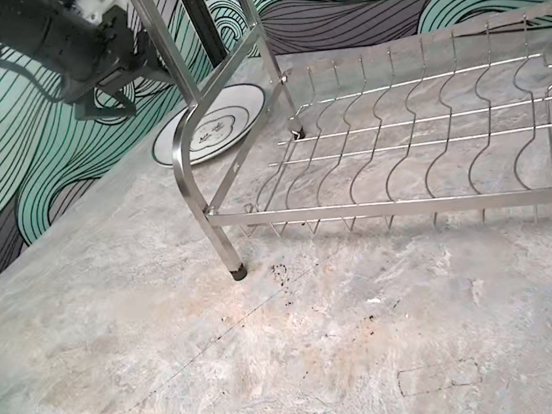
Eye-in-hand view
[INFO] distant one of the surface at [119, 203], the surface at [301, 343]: surface at [119, 203]
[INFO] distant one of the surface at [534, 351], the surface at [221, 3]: surface at [221, 3]
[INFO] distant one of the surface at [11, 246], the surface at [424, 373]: surface at [11, 246]
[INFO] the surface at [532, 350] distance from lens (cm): 29.5
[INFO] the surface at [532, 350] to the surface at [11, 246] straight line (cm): 75.4
